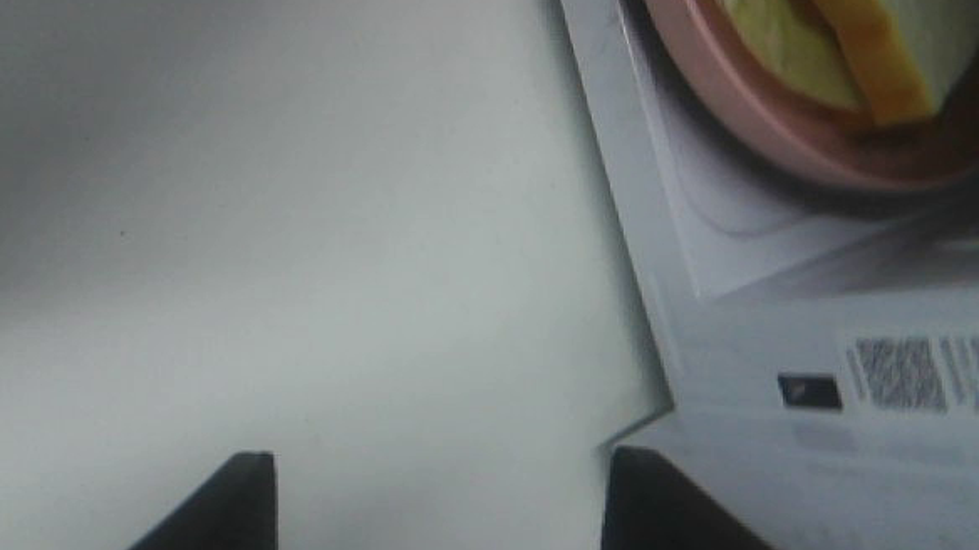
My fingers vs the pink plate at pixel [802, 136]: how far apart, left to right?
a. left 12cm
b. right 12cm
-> b. right 12cm
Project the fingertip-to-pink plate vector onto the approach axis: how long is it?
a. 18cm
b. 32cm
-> a. 18cm
